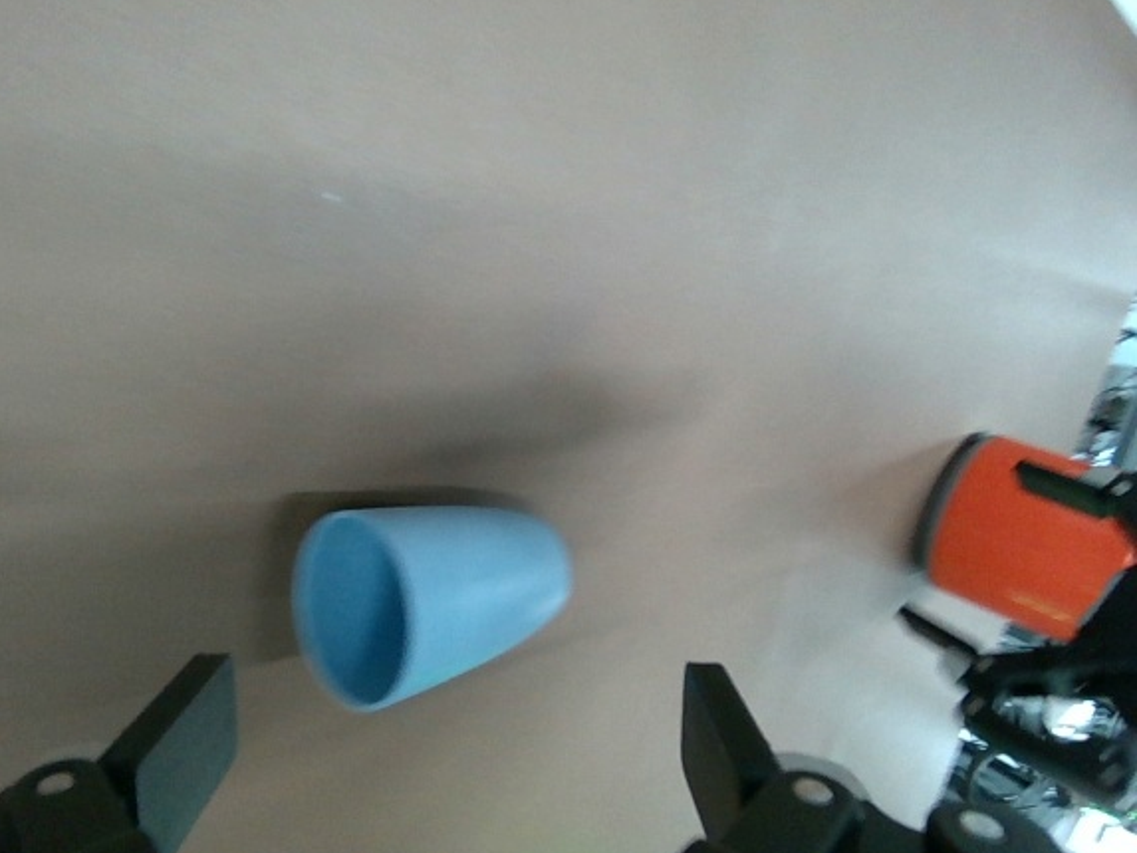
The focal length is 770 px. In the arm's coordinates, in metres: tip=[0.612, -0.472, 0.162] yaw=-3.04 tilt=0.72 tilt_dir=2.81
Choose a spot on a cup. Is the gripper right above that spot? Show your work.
Cup: at (411, 596)
Going straight down, the gripper lands at: (206, 465)
Error right in the image ≈ 0.043 m
Error up in the image ≈ -0.041 m
Image right, in the arm's axes = (cos(yaw), sin(yaw)) = (cos(-3.04), sin(-3.04)) = (-0.995, -0.101)
Image up, in the arm's axes = (-sin(yaw), cos(yaw)) = (0.101, -0.995)
Move = error right × image right + error up × image up = 0.043 × (-0.995, -0.101) + (-0.041) × (0.101, -0.995) = (-0.047, 0.036) m
Target = tip + move = (0.612, -0.472) + (-0.047, 0.036) = (0.565, -0.436) m
Length of the move = √((-0.047)² + 0.036²) = 0.059 m
Lined up (within 0.02 m)? 0.059 ≥ 0.02, so no
